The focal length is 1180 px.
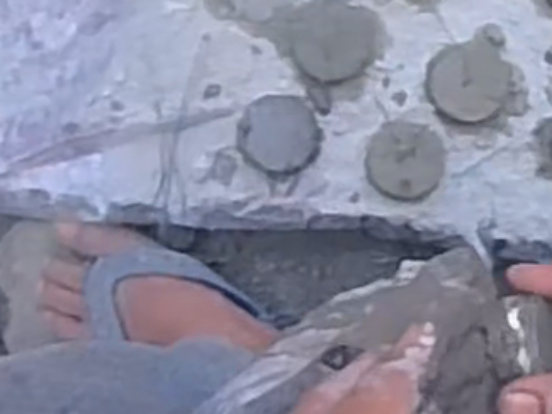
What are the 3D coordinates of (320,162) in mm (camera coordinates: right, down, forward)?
(26, -26, 679)

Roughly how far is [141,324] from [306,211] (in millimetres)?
116

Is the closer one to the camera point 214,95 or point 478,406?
point 478,406

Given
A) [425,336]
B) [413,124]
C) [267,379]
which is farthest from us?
[413,124]

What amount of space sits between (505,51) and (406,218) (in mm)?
111

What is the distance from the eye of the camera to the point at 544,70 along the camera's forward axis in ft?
2.184

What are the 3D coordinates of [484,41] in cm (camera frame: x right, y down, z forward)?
(11.9, -9.5, 66.4)

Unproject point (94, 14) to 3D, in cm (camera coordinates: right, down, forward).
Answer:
(-10.3, -11.0, 67.8)

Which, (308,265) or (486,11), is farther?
(308,265)

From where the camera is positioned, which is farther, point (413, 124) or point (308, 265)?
point (308, 265)

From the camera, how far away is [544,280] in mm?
459

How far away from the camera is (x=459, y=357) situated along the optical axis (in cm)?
44.5

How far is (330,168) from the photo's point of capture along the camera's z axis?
68.0 cm

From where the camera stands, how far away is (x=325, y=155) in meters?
0.678

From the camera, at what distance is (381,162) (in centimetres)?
64.9

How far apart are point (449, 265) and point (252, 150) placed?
227 millimetres

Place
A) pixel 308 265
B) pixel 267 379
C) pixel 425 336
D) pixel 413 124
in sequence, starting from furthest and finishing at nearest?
pixel 308 265 → pixel 413 124 → pixel 267 379 → pixel 425 336

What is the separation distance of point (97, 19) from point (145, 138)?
2.87 inches

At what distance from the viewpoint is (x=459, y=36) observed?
0.664 meters

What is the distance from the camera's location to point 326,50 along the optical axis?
2.182 feet

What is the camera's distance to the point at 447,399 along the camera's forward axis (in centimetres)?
43.4

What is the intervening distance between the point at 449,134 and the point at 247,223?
12.7cm

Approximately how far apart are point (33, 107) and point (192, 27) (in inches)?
3.96
